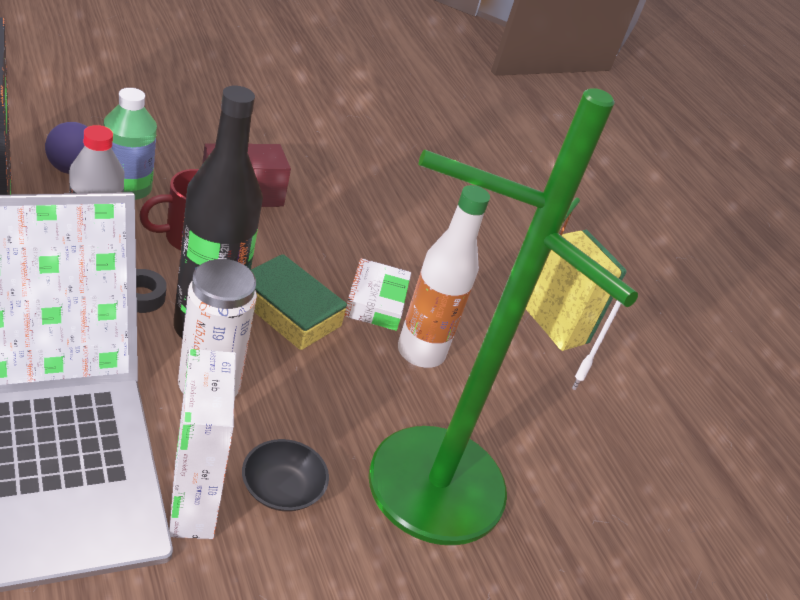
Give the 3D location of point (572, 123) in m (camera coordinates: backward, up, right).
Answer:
(-0.693, 0.130, 0.127)

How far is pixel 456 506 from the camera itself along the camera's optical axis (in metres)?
0.946

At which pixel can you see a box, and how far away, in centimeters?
(378, 294), 114.0 centimeters

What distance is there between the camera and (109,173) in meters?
1.031

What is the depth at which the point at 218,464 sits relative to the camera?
2.617 feet

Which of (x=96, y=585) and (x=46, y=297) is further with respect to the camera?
(x=46, y=297)

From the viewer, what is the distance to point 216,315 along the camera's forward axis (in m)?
0.897

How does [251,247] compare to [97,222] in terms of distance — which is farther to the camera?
[251,247]

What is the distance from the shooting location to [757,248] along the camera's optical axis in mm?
1479

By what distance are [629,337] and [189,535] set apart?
0.642 m

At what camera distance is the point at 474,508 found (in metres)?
0.949

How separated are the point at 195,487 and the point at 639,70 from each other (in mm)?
1398

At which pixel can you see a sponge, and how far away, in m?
(572, 294), 0.877 m

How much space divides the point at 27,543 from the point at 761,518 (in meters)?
0.763

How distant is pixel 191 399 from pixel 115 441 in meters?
0.176

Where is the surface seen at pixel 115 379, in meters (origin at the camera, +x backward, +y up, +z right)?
(-0.964, -0.081, -0.291)

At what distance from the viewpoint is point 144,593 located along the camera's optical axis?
0.815 m

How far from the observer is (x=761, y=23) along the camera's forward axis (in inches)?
88.73

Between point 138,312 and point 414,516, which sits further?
point 138,312
